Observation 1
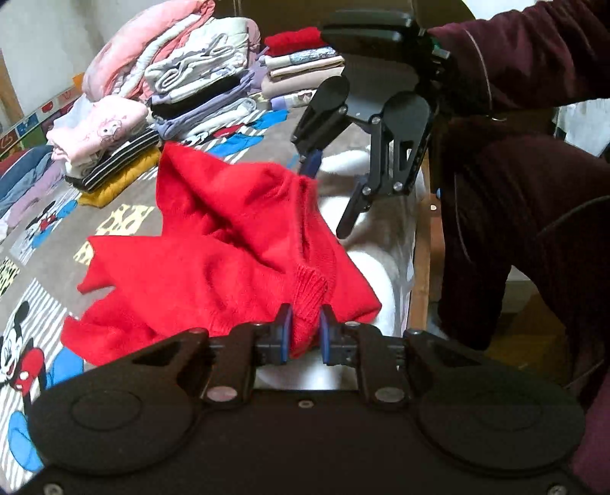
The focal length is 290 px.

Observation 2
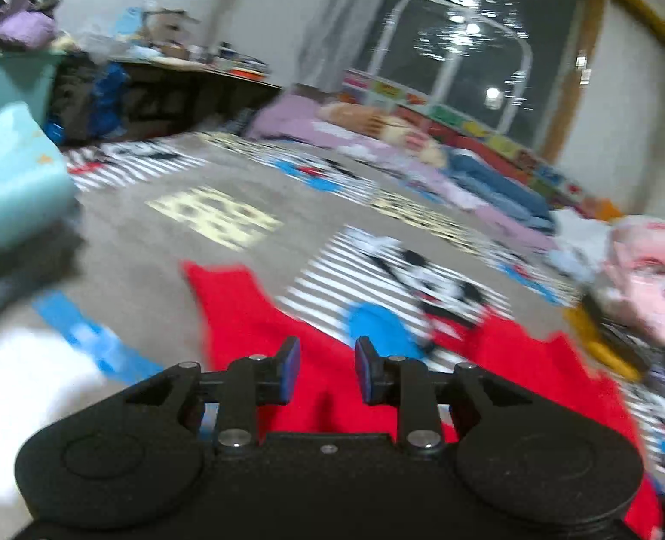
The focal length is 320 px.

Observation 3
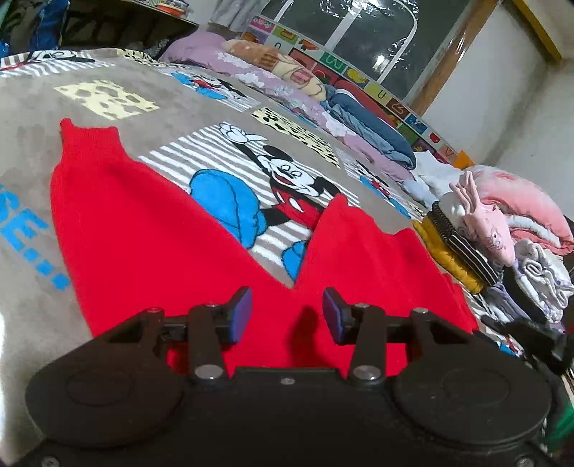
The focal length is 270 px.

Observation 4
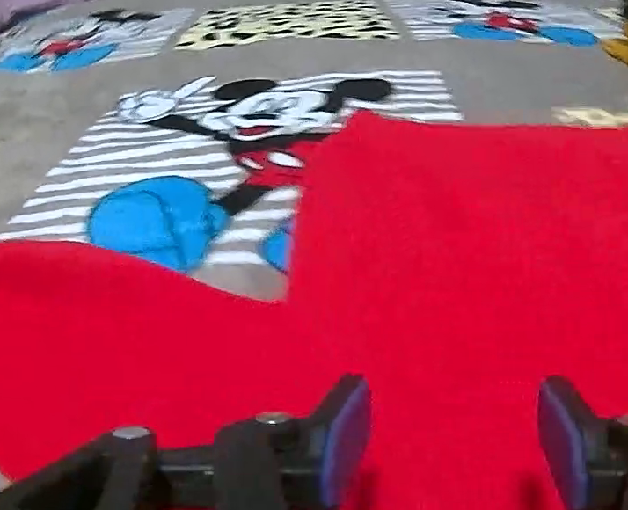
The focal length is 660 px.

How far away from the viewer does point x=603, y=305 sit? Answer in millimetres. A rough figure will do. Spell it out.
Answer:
Two hundred forty-six millimetres.
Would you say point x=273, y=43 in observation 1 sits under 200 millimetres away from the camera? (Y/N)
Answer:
N.
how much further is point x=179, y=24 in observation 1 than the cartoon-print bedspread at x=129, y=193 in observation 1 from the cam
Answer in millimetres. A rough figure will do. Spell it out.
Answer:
Two hundred eighty-one millimetres.
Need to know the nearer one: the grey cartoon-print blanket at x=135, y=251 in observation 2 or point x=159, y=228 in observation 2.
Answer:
The grey cartoon-print blanket at x=135, y=251 in observation 2.
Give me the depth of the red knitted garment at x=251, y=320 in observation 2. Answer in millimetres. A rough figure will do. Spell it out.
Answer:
Two hundred twenty-eight millimetres.
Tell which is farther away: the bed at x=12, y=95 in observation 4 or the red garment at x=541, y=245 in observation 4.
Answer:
The bed.
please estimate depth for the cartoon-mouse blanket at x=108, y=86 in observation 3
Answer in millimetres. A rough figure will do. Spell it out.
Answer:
Three hundred two millimetres.
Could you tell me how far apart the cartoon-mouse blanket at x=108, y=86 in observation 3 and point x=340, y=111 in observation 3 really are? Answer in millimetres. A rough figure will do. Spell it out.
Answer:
One thousand forty millimetres.
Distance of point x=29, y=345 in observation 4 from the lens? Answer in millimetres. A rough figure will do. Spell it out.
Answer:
Two hundred forty-two millimetres.
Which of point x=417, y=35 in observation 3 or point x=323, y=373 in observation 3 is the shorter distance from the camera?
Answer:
Point x=323, y=373 in observation 3.
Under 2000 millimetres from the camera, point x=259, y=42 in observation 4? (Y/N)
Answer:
Y.
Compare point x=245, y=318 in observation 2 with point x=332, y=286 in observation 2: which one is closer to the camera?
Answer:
Point x=245, y=318 in observation 2.
